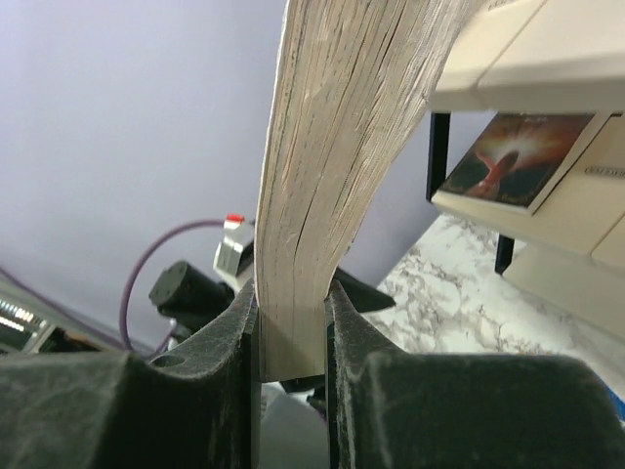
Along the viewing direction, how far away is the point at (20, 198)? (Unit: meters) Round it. 0.65 m
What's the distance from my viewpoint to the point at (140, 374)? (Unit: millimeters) 40 mm
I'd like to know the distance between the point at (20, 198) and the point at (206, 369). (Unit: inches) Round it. 30 in
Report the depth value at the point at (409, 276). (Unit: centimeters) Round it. 83 cm
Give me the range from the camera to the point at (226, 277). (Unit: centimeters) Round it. 38 cm
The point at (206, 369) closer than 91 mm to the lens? yes
